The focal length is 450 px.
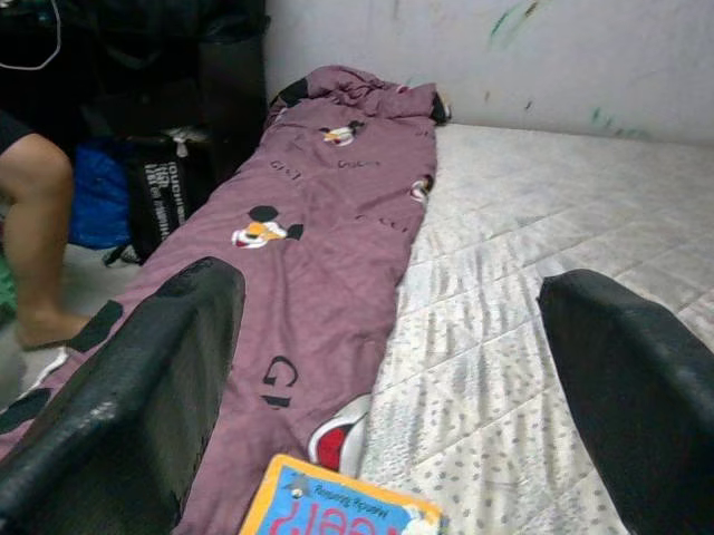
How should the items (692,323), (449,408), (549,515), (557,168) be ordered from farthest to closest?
(557,168)
(692,323)
(449,408)
(549,515)

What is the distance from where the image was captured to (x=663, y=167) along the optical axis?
1.11 metres

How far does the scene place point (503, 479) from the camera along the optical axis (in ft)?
1.45

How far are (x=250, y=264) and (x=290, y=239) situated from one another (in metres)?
0.09

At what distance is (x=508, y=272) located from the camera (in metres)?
0.73

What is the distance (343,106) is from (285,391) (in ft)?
3.14

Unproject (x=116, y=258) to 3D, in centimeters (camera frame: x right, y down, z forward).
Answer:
(-72.9, -1.5, 136.6)

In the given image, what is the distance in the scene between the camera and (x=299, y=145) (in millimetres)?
1050

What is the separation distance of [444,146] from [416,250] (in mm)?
507

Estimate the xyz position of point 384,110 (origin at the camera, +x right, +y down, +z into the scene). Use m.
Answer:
(0.073, -0.418, 1.241)

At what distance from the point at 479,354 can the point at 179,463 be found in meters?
0.55

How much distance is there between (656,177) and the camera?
105.2cm

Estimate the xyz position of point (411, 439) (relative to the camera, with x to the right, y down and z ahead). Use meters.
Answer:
(0.056, 0.185, 0.474)

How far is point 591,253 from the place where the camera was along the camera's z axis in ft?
2.56

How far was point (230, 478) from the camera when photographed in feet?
1.26

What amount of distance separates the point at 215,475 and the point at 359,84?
3.750ft

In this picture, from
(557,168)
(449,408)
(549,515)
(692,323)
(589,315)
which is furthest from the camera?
(557,168)

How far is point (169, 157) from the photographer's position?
1.21m

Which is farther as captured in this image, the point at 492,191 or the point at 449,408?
the point at 492,191

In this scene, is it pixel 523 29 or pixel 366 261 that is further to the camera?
pixel 523 29

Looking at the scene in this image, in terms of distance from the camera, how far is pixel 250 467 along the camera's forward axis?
0.40 metres

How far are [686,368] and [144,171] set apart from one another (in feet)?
4.42
